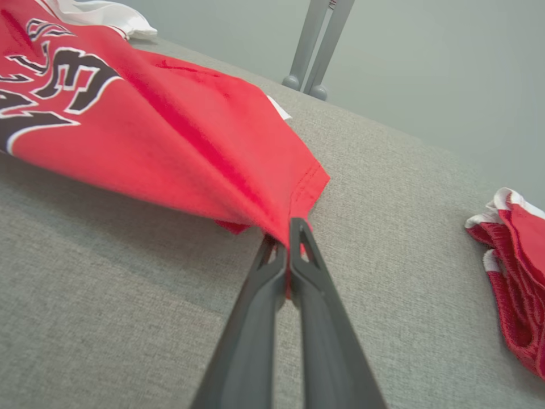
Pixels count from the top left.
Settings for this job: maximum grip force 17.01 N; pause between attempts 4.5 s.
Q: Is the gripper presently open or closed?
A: The gripper is closed.
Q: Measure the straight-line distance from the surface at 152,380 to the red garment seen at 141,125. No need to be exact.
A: 5 inches
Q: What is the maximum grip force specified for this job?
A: The maximum grip force is 17.01 N.
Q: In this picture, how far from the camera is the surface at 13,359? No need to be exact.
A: 5 inches
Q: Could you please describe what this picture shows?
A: A gripper with dark fingers is holding a corner of a piece of red fabric above a grey surface, with another red and white fabric item at the right.
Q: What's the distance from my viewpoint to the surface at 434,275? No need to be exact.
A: 9 inches
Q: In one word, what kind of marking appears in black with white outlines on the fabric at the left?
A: Lettering
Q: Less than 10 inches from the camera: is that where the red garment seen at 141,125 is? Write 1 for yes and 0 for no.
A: 1
